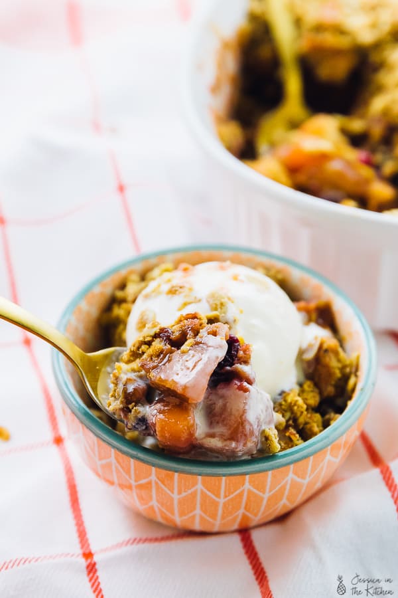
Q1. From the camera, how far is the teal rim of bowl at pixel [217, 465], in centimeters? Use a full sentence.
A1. The teal rim of bowl at pixel [217, 465] has a depth from the camera of 37.0 centimeters.

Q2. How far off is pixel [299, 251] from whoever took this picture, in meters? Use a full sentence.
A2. In this image, the depth of pixel [299, 251] is roughly 0.517 meters.

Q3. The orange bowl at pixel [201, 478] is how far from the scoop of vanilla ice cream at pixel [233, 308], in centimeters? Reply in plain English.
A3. Straight-line distance, the scoop of vanilla ice cream at pixel [233, 308] to the orange bowl at pixel [201, 478]: 6.9 centimeters.

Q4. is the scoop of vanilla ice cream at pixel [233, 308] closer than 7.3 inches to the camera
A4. No

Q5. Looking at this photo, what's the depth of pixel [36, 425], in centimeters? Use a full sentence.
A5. Along the camera's viewing axis, pixel [36, 425] is 46.5 centimeters out.

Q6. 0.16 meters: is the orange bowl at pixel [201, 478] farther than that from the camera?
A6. Yes

